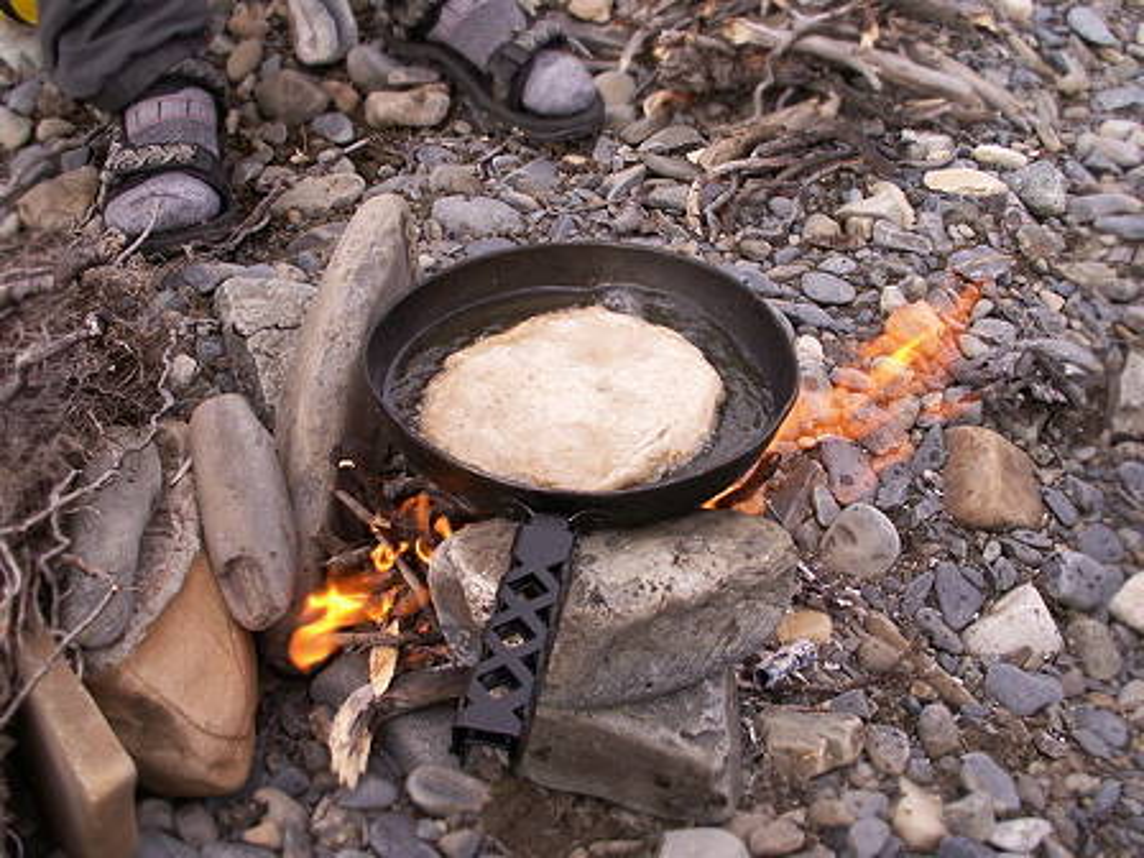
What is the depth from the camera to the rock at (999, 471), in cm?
81.5
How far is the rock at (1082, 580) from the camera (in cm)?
77.9
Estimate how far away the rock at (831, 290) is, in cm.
102.6
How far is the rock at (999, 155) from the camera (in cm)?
129.2
